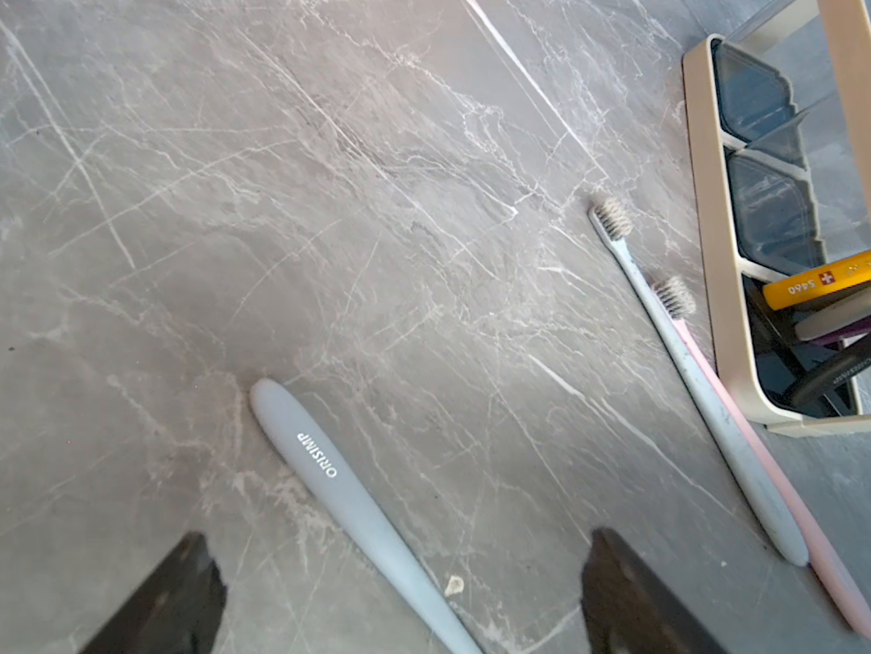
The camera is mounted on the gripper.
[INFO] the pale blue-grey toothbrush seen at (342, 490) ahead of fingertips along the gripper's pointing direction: 7.4 cm.
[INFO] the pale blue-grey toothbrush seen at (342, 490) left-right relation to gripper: Left.
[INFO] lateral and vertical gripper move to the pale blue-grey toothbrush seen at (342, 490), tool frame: Left: 2.2 cm / down: 6.9 cm.
